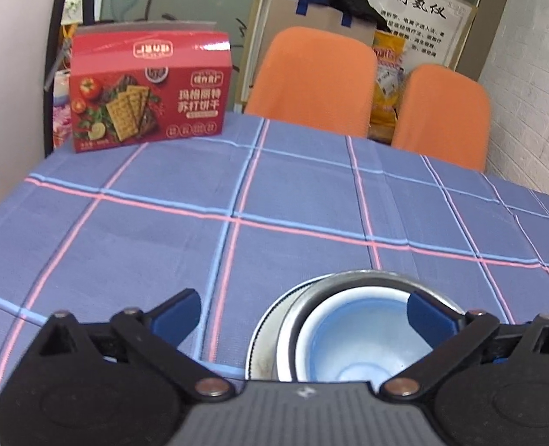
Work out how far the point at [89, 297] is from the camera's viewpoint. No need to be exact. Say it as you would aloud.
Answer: twenty-two centimetres
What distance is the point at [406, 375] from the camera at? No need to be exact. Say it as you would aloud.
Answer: six centimetres
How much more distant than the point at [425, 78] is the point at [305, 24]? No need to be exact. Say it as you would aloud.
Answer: fourteen centimetres
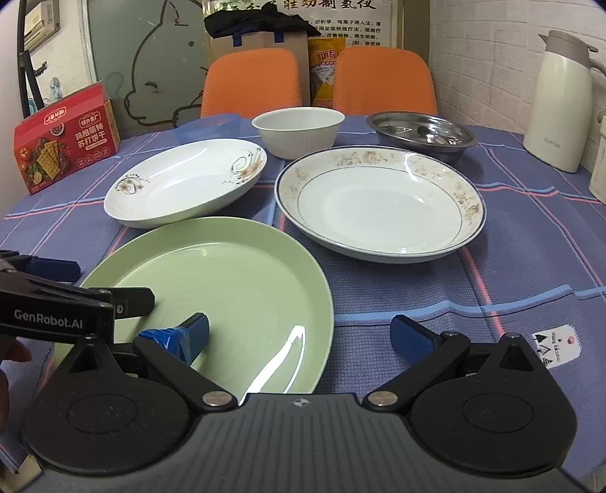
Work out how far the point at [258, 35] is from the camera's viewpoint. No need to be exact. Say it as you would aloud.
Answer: ninety-two centimetres
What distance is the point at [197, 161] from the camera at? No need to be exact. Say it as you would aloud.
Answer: thirty-two centimetres
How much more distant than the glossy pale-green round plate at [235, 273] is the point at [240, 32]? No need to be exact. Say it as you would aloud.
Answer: seventy-two centimetres
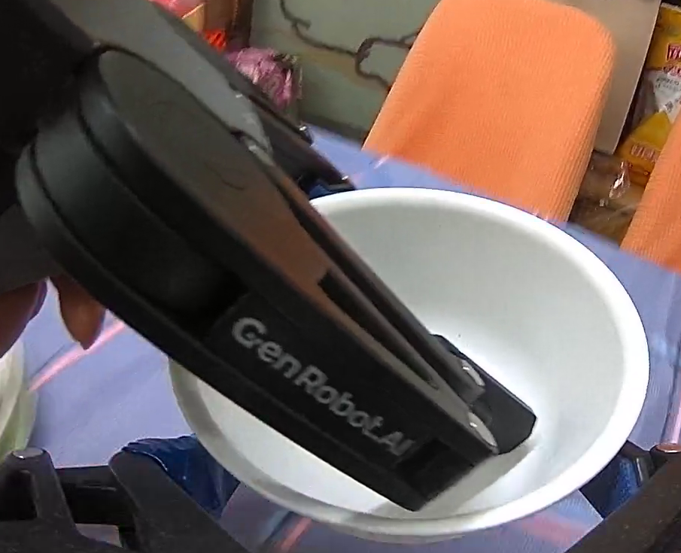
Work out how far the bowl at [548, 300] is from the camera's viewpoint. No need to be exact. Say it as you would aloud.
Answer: fourteen centimetres
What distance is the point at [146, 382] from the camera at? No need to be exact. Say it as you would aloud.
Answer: twenty-eight centimetres
